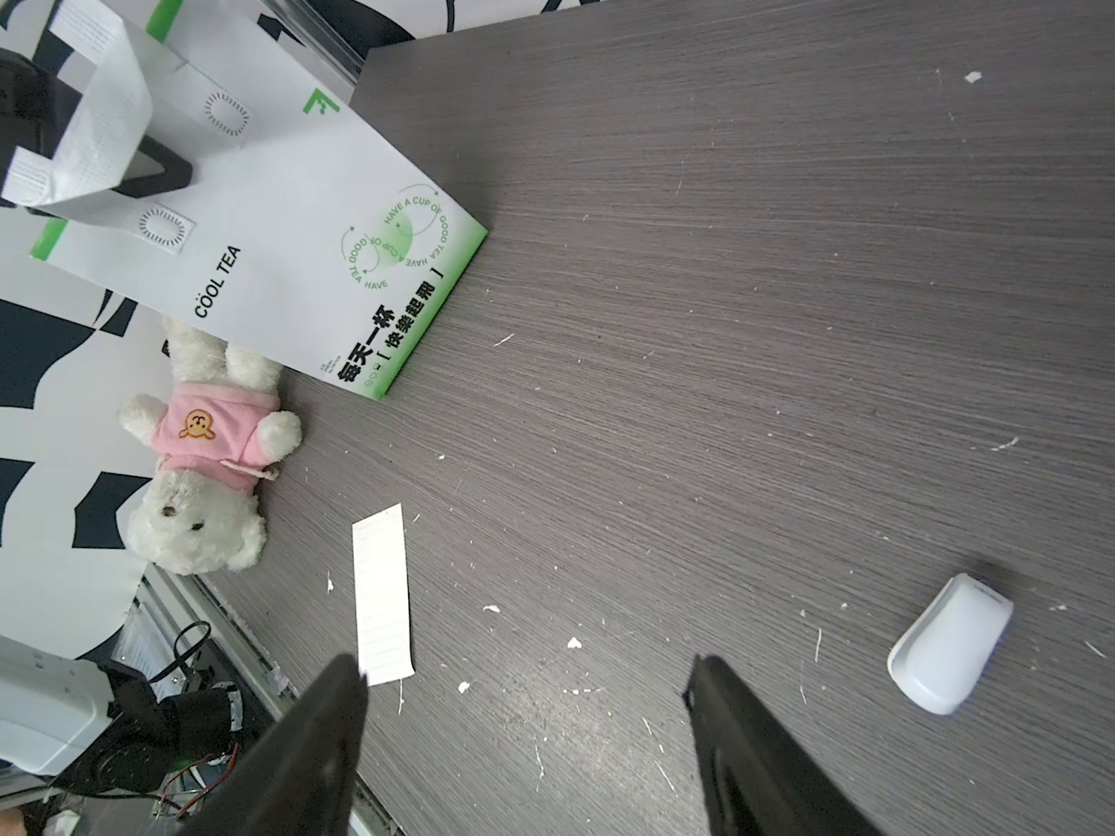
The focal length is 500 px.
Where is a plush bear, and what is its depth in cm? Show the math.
Location: (222, 432)
Opposite edges: (126, 429), (263, 478)
Size in the image = √((263 − 126)² + (478 − 429)²) = 145 px
Actual size ≈ 16.4 cm
Depth = focal length × actual size ÷ size in the image = 500 × 16.4 ÷ 145 = 56.6 cm
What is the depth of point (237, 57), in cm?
32.1
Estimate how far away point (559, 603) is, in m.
0.37
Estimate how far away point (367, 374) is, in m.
0.49
